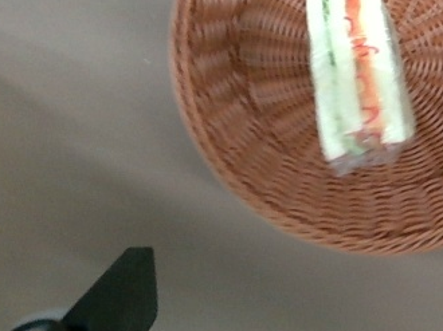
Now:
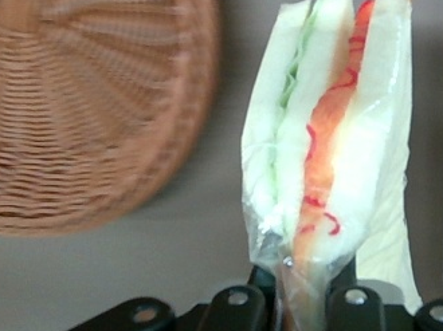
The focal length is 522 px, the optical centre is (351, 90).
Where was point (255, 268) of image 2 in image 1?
on the gripper
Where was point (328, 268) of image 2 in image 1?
moved
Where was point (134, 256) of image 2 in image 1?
[360, 273]
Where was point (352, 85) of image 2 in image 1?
out of view
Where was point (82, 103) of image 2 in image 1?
hidden
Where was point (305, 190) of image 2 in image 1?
out of view
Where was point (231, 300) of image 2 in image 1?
on the gripper
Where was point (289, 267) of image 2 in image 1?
moved
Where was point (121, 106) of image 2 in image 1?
[427, 157]
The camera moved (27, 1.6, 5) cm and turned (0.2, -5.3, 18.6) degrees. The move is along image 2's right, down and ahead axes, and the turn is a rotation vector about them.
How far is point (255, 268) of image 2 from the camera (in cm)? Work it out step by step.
In image 1: it moves with the camera, so can't triangulate
Depth: about 13.3 cm
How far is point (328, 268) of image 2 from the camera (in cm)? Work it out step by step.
In image 1: it moved, so can't triangulate
Depth: about 12.5 cm
